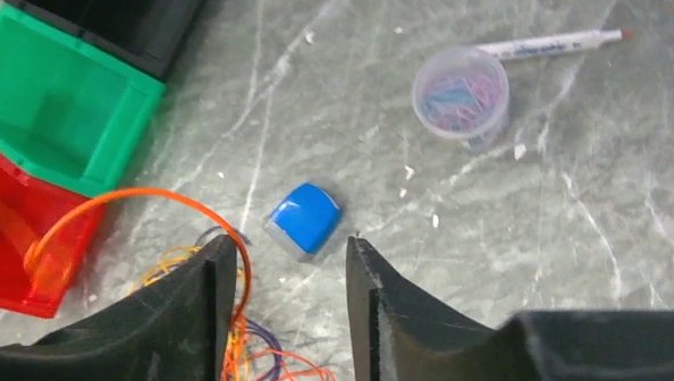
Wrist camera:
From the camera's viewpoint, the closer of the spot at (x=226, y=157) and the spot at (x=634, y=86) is the spot at (x=634, y=86).
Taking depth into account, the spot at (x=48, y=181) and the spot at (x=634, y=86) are 455 mm apart.
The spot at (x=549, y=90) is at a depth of 349 mm.
